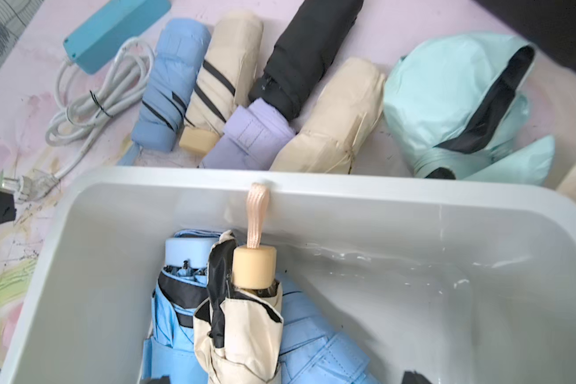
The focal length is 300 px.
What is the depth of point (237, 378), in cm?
19.0
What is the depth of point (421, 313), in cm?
25.7
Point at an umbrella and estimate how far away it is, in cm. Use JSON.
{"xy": [337, 128], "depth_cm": 25.7}
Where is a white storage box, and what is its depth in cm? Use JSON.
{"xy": [443, 281], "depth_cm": 25.7}
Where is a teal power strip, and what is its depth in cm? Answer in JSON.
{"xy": [140, 4], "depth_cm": 41.5}
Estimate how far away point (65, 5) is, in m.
0.509
